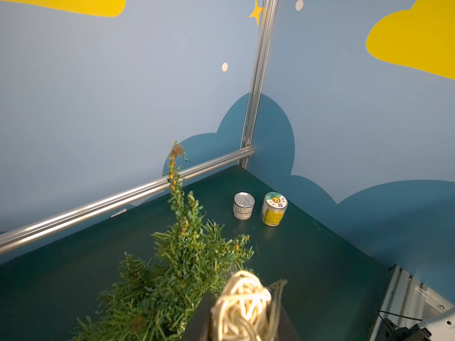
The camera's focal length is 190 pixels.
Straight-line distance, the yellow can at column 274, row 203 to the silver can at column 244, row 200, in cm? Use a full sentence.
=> The silver can at column 244, row 200 lies at a distance from the yellow can at column 274, row 203 of about 10 cm.
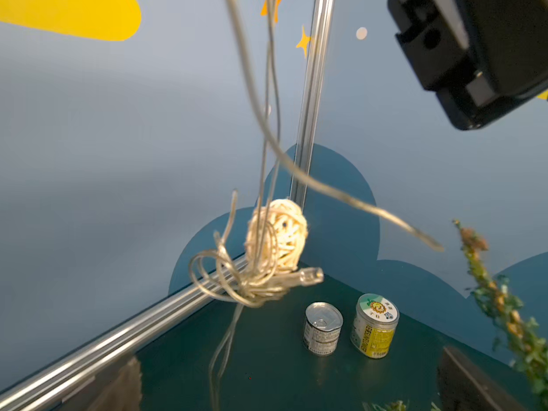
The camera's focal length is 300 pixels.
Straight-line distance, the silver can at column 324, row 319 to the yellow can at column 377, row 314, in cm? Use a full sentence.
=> The yellow can at column 377, row 314 lies at a distance from the silver can at column 324, row 319 of about 10 cm.
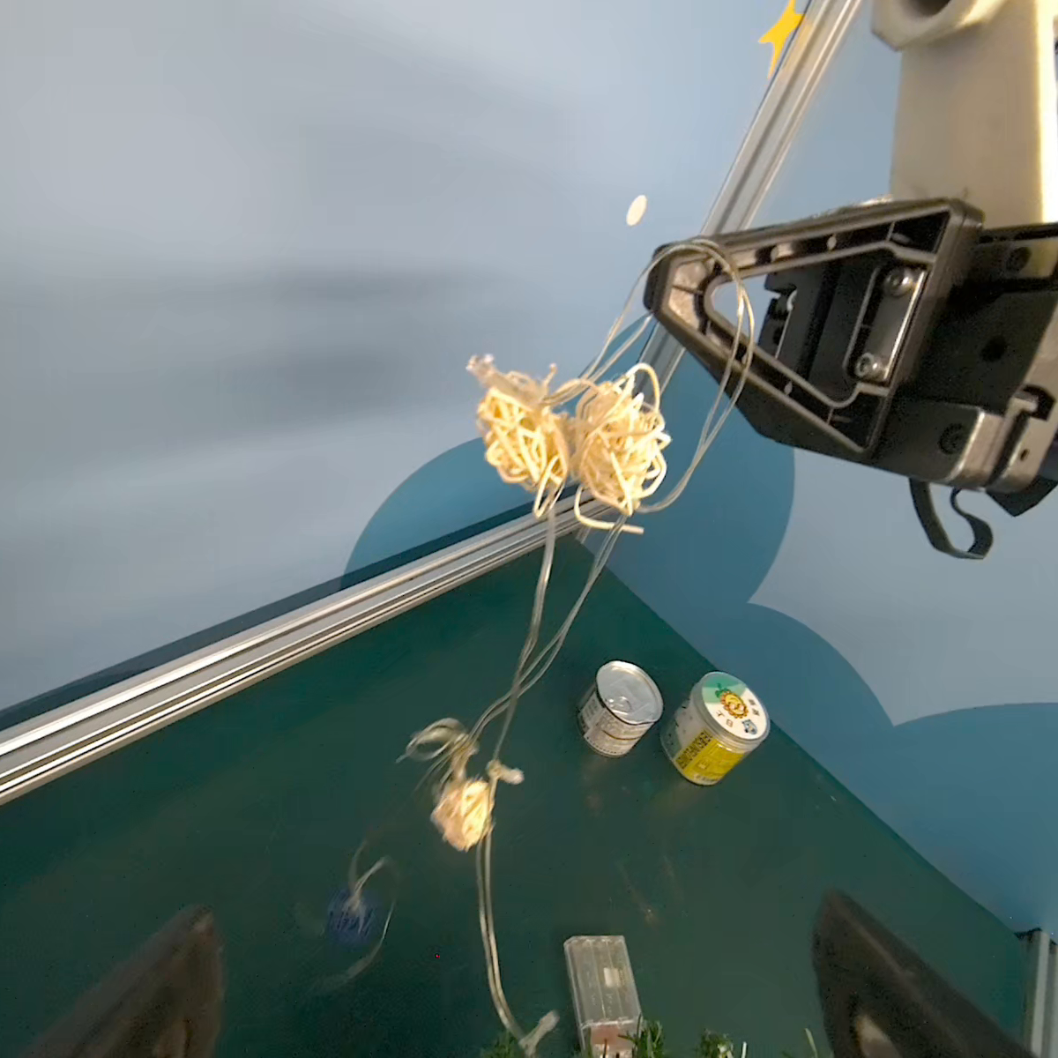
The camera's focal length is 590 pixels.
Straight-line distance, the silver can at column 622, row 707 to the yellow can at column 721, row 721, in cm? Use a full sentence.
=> The yellow can at column 721, row 721 lies at a distance from the silver can at column 622, row 707 of about 10 cm.
